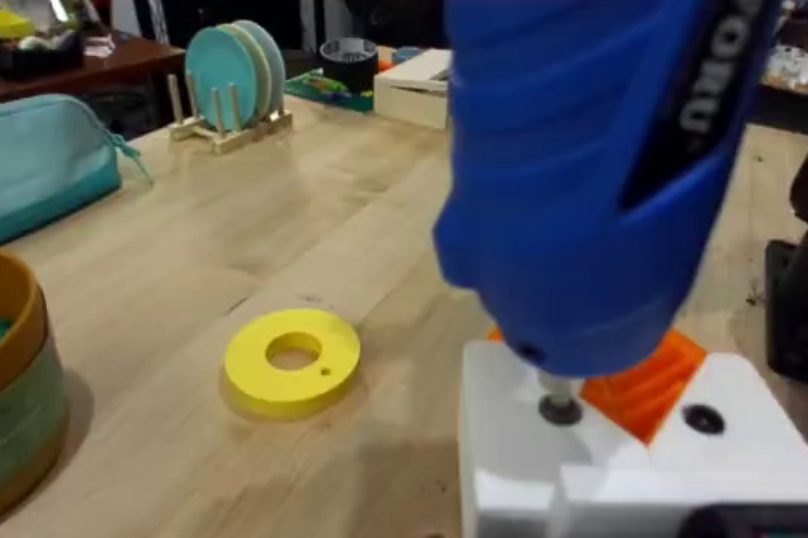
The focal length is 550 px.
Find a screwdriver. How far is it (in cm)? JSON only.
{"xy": [581, 177], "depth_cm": 9.2}
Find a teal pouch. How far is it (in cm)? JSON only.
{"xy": [38, 158], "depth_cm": 49.5}
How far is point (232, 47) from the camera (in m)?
0.64
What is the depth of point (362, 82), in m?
0.81
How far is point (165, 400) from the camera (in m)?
0.35
